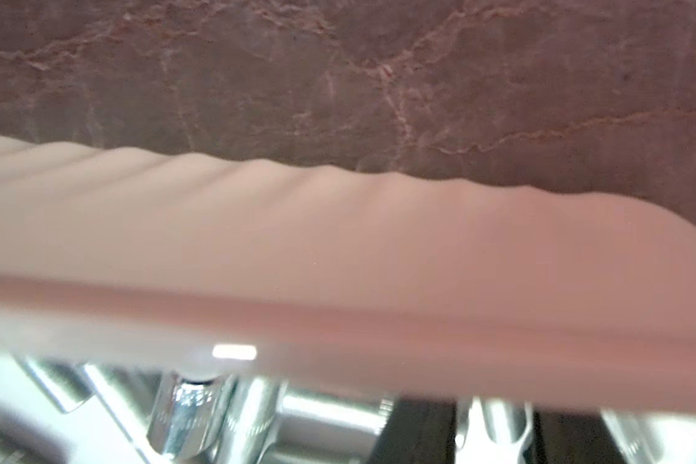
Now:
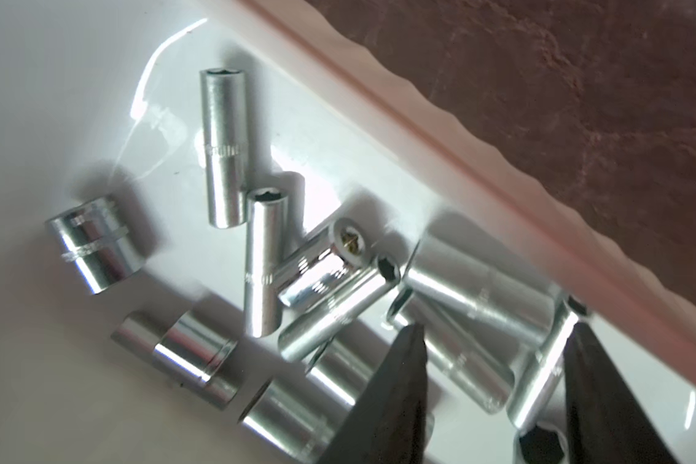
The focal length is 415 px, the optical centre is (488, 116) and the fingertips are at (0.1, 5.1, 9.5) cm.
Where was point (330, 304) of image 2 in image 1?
[230, 424]
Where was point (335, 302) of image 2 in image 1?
[228, 424]
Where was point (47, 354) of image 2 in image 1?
out of view
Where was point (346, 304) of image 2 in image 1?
[247, 414]
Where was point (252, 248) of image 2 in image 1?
[115, 414]
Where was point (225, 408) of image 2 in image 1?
out of view
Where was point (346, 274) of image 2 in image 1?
[211, 394]
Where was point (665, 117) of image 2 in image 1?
out of view
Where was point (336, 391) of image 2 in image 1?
out of view
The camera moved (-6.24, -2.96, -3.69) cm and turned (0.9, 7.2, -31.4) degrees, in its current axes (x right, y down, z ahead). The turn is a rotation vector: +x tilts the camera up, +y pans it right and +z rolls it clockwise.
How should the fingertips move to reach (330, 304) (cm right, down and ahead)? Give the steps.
In image 1: (230, 424)
Lens distortion: small
With the camera's turn undone = (230, 424) rotated by (-0.9, -7.2, 31.4) degrees = (3, 253)
Parallax in x = 3 - 330 = -327 px
Pixels from centre = 3 - 488 = -485 px
Depth = (focal length * move right - pixels from centre * move ahead) / parallax = (415 * (-6.24) - (-485) * (-3.69)) / (-327) = (-2589.6 - 1789.65) / (-327) = -4379.25 / (-327) = 13.4 cm
Right of the camera ~ -5.1 cm
Down from the camera ~ 5.7 cm
From the fingertips = (right, down, depth) - fingertips = (-5.1, 5.7, 13.4) - (0.1, 5.1, 9.5) = (-5.2, 0.6, 3.9) cm
Between the fingers? no
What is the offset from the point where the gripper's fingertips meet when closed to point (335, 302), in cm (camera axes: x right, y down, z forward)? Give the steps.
In image 1: (228, 424)
Lens distortion: small
With the camera's turn undone = (228, 424) rotated by (-0.9, -7.2, 31.4) degrees = (1, 252)
Parallax in x = 1 - 335 = -334 px
Pixels from centre = 1 - 488 = -487 px
Depth = (focal length * move right - pixels from centre * move ahead) / parallax = (415 * (-6.24) - (-487) * (-3.69)) / (-334) = (-2589.6 - 1797.03) / (-334) = -4386.63 / (-334) = 13.1 cm
Right of the camera ~ -4.8 cm
Down from the camera ~ 5.5 cm
From the fingertips = (right, down, depth) - fingertips = (-4.8, 5.5, 13.1) - (0.1, 5.1, 9.5) = (-4.9, 0.4, 3.6) cm
Between the fingers? no
